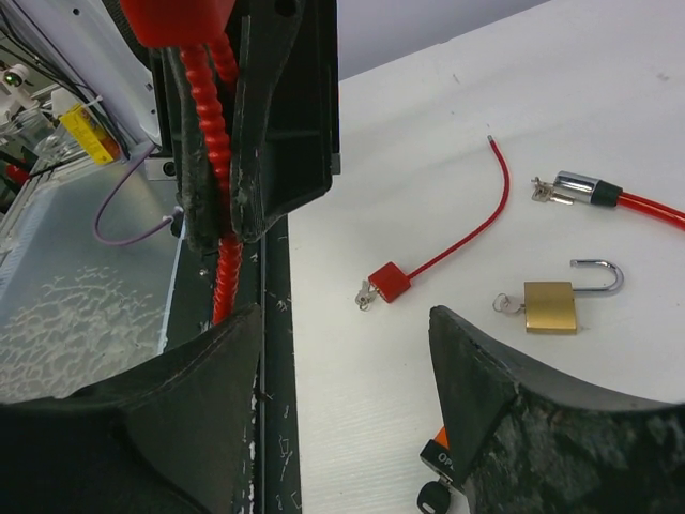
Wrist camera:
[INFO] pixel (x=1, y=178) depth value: 220.1 cm.
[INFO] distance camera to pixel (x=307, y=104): 15.4 cm.
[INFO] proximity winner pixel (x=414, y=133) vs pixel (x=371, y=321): Pixel (x=371, y=321).
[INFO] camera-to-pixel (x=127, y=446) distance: 6.0 cm.
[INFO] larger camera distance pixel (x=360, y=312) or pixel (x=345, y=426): Pixel (x=360, y=312).
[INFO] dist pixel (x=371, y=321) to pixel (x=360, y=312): 1.8 cm.
